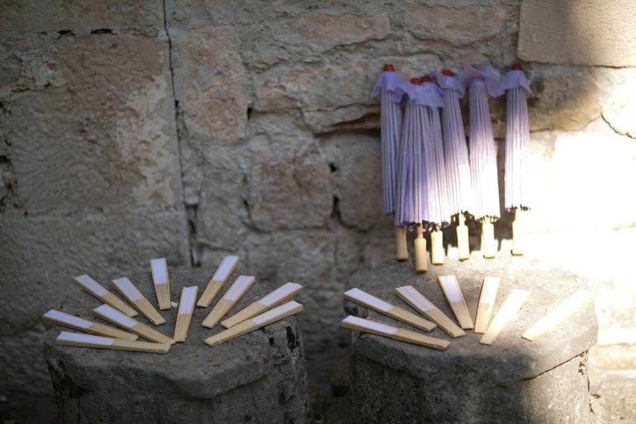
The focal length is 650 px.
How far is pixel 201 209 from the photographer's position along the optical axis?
2.19m

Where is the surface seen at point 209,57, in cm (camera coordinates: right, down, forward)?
(-34, -49, 206)

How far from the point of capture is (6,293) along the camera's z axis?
2.19m

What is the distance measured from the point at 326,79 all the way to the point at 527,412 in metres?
1.15

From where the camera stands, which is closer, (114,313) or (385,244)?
(114,313)

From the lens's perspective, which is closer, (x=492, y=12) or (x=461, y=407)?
(x=461, y=407)

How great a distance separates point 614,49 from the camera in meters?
2.04

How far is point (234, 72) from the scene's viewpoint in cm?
208

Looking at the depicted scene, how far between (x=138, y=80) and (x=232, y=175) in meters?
0.42

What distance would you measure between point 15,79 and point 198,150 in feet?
1.98

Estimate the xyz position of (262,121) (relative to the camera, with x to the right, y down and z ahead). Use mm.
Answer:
(-183, -296, 2133)

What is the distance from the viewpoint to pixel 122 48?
2.04 meters

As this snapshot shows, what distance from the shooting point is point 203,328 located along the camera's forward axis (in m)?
1.70

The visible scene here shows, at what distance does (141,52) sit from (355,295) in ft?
3.33

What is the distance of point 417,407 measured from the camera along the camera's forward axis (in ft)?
5.10

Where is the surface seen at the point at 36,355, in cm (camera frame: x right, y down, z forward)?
(-98, 50, 226)

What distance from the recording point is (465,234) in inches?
78.2

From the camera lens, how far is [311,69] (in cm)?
208

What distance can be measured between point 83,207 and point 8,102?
1.31 feet

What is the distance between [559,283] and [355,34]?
971 mm

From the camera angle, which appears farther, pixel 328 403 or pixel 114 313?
pixel 328 403
